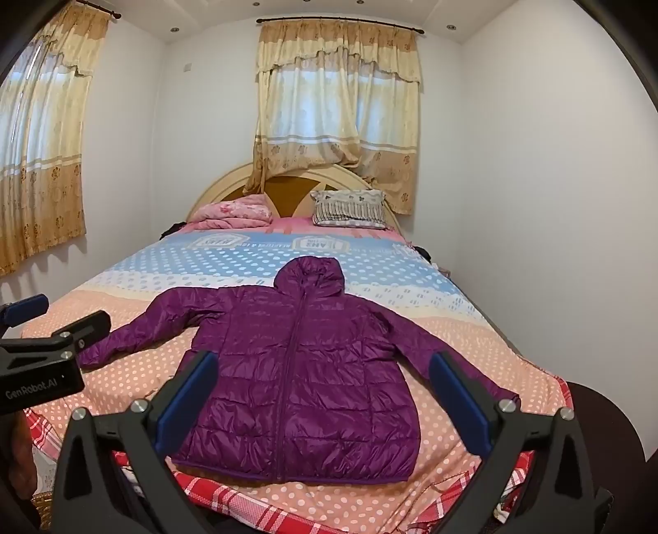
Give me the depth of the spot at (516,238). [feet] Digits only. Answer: 4.2
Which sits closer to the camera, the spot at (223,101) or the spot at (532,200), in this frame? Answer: spot at (532,200)
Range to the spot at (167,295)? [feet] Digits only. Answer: 1.9
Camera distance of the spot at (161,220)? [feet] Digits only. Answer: 7.1
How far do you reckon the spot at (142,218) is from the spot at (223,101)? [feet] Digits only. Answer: 4.5
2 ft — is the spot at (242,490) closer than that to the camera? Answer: yep
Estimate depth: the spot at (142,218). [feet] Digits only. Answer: 6.6
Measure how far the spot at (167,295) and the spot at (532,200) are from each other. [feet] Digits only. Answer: 6.0
